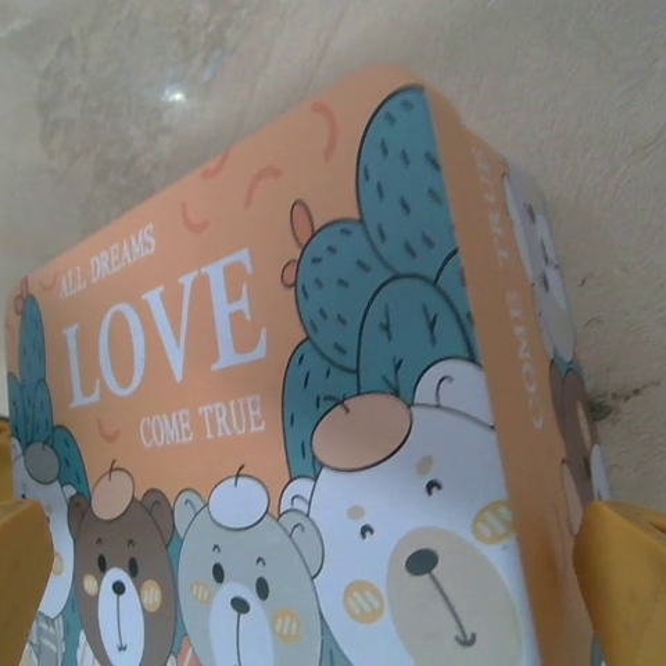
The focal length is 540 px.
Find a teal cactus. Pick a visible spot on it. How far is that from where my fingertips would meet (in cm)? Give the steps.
Where the fingertips would meet: at (318, 537), depth ≈ 9.4 cm
Teal cactus: at (401, 186), depth ≈ 9.3 cm
Forward = object depth - fingertip depth = 9.3 - 9.4 = -0.1 cm
Right of the fingertips ≈ 1.4 cm
Down from the fingertips ≈ -6.0 cm
Straight-line distance = √(forward² + right² + down²) = √((-0.1)² + 1.4² + (-6.0)²) = 6.2 cm
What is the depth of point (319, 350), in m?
0.103
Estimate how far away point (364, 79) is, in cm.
9.8
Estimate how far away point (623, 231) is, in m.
0.134
